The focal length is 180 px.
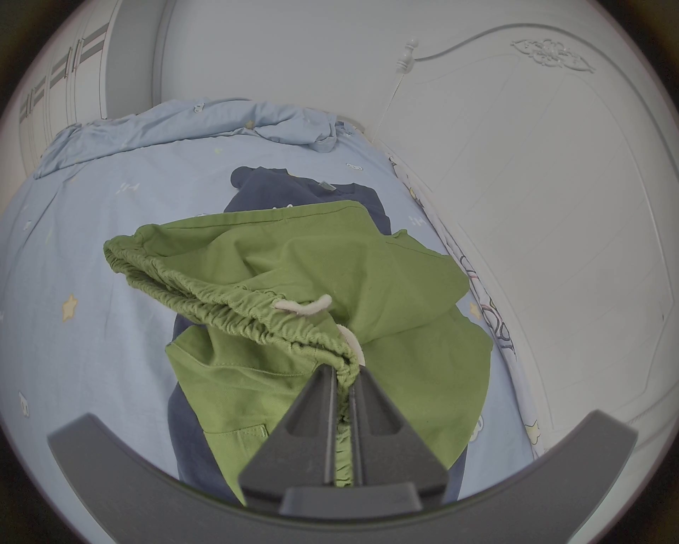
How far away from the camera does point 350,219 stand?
195 millimetres

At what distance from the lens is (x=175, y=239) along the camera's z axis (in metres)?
0.13

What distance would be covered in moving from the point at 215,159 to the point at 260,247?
0.32 meters

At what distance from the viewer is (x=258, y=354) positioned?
4.39 inches

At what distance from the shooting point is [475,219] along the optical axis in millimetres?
347

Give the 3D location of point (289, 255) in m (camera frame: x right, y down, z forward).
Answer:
(-0.043, -0.015, 0.157)

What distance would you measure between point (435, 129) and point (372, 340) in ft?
2.05

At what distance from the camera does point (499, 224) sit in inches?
11.51

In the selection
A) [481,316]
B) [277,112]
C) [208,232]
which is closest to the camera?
[208,232]

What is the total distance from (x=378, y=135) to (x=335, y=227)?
2.747ft

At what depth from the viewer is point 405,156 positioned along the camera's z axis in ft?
1.92

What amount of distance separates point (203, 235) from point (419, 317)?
23.2 centimetres

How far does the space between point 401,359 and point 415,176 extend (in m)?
0.58

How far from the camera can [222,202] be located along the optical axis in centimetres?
24.4

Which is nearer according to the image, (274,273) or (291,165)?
(274,273)

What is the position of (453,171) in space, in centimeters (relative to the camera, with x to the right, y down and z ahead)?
(29.9, -26.2, 39.6)

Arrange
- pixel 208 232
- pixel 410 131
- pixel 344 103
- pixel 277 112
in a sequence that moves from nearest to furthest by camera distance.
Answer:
pixel 208 232
pixel 277 112
pixel 410 131
pixel 344 103

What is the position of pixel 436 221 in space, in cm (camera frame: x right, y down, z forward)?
(24.3, -12.6, 41.7)

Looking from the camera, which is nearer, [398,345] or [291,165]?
[398,345]

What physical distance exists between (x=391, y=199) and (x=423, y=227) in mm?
107

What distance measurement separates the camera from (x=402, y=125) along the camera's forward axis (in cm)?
57.8

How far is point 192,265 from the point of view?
5.49 inches

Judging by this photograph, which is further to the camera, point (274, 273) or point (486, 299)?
point (486, 299)
